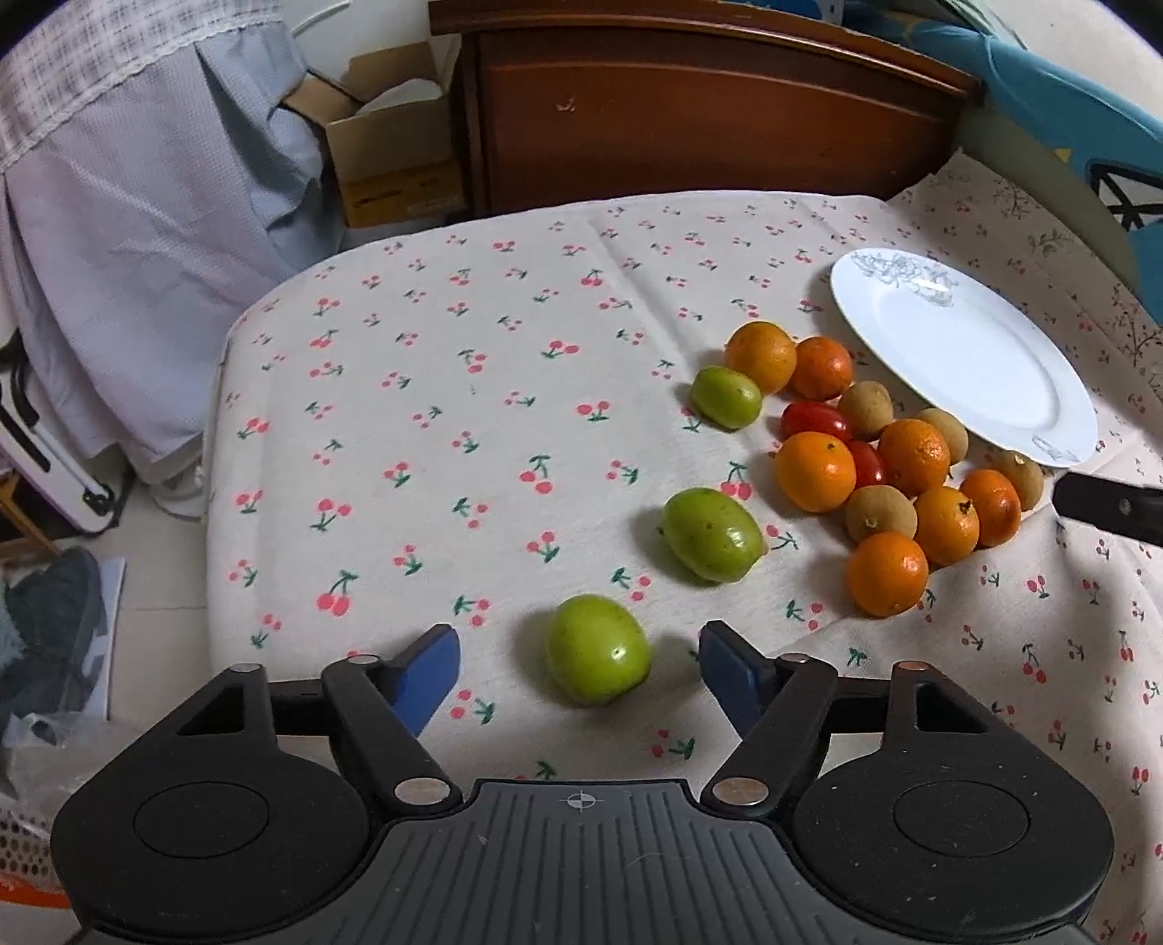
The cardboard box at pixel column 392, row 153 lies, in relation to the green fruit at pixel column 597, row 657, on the left side of it in the image.
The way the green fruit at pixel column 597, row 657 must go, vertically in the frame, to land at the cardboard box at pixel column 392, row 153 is up.
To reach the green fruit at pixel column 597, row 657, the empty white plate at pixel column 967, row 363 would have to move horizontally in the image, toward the left.
